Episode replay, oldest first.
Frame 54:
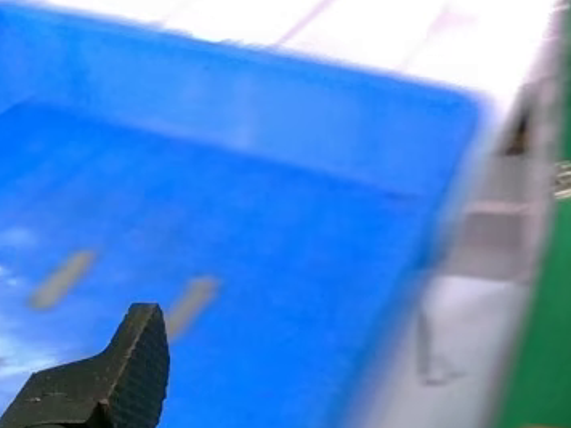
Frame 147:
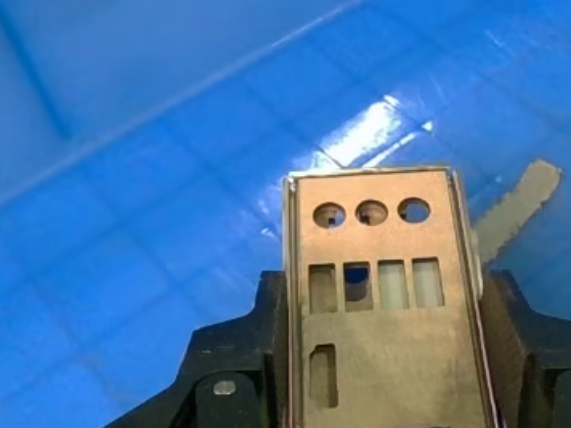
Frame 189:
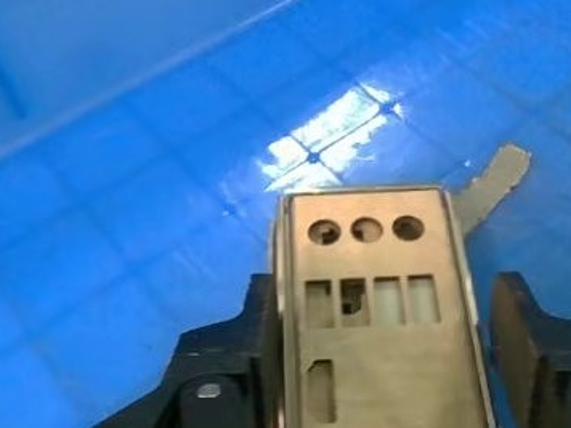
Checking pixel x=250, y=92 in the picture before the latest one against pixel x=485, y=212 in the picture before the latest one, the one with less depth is pixel x=485, y=212 in the picture before the latest one.
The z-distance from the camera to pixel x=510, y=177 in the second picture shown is 8.3 in.
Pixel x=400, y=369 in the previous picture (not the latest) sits 6.0 in from the camera.
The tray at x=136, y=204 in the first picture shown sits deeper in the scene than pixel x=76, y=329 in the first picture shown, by 2.9 in.
